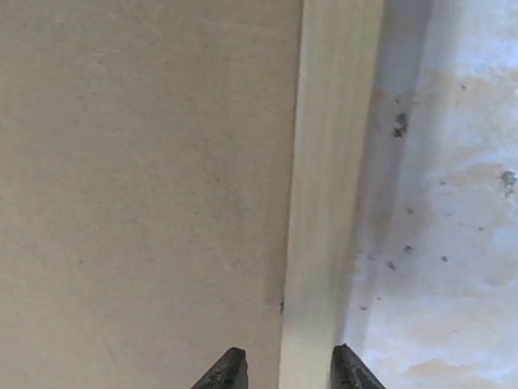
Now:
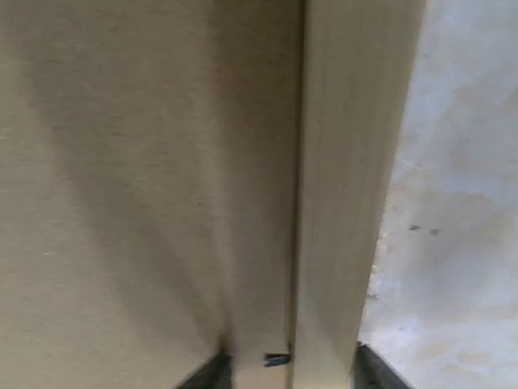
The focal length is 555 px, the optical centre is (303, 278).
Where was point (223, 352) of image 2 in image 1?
on the gripper
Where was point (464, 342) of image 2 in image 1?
out of view
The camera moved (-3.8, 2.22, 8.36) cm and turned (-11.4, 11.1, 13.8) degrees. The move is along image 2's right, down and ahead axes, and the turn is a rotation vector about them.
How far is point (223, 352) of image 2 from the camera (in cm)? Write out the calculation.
In image 1: it moves with the camera, so can't triangulate
Depth by eye ≈ 14.3 cm
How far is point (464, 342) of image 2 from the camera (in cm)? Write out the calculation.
In image 1: out of view, so can't triangulate
Depth by eye ≈ 17.0 cm
